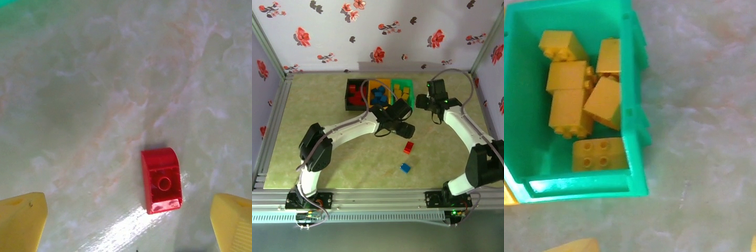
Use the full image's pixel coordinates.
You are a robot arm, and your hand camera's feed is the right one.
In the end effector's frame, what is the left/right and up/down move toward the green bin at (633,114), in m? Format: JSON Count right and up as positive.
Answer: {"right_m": -0.029, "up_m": 0.006}
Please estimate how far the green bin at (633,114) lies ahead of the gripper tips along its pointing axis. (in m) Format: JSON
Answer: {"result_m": 0.124}
